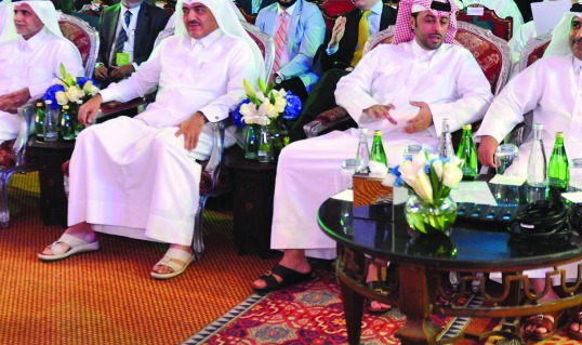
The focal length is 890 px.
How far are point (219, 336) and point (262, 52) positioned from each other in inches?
77.2

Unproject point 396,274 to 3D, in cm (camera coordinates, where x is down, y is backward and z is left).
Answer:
(29, -257, -30)

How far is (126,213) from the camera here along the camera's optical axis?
4.17m

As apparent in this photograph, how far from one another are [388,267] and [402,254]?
29 cm

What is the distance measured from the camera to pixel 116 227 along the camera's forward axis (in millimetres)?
4230

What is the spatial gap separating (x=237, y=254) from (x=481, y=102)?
4.34 feet

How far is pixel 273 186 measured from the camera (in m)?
4.08

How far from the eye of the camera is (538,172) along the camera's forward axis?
2.78 m

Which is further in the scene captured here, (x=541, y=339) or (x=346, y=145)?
(x=346, y=145)

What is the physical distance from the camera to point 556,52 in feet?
12.5

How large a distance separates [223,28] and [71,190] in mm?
1087

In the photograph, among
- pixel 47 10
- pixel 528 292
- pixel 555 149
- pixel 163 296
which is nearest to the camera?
pixel 528 292

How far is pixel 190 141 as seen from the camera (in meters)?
4.06

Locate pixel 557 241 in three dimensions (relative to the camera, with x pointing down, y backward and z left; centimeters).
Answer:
(18, -241, -72)

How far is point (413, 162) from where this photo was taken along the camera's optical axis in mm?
2455

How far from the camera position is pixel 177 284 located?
3.85 metres

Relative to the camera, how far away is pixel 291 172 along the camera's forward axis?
12.6 ft

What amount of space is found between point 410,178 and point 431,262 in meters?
0.24

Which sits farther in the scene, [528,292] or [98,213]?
[98,213]

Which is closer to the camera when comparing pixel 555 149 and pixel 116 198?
pixel 555 149

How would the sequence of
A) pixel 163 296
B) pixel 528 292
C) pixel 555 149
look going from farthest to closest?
1. pixel 163 296
2. pixel 555 149
3. pixel 528 292

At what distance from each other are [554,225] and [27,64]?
11.0 feet

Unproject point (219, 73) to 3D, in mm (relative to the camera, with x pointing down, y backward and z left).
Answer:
(-494, -4409, 355)
